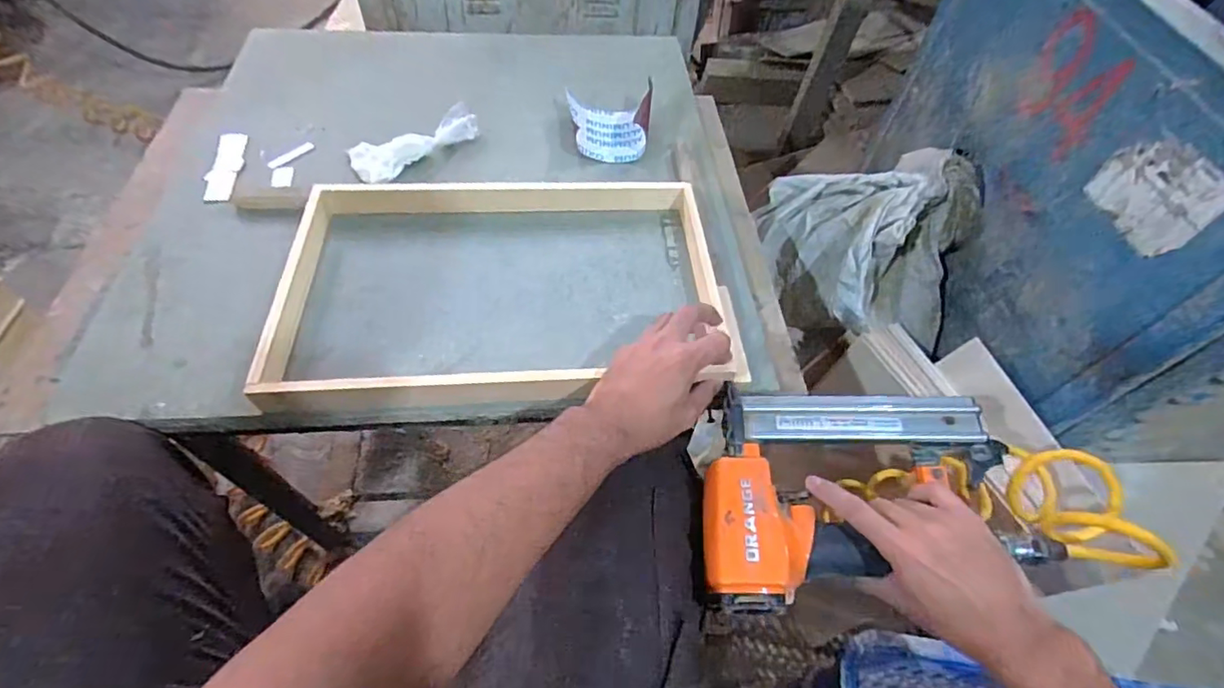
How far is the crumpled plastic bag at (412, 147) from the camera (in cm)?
64.6
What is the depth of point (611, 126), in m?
0.657
